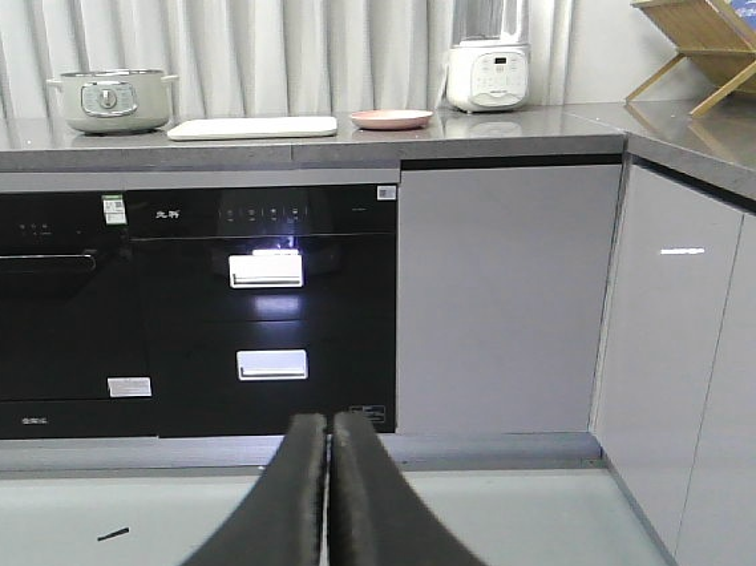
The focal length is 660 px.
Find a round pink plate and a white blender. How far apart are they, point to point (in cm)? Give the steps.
Round pink plate: pixel (379, 120), depth ≈ 148.5 cm
White blender: pixel (488, 63), depth ≈ 169.9 cm
Offset in the image plane ≈ 35.7 cm
Depth offset = 169.9 − 148.5 = 21.4 cm
Distance = √(offset in the image plane² + depth offset²) = √(35.7² + 21.4²) = 41.6 cm
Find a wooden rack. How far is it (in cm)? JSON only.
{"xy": [707, 32], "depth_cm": 156.1}
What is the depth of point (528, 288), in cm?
148.4
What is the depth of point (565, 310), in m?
1.502
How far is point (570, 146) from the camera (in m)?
1.358
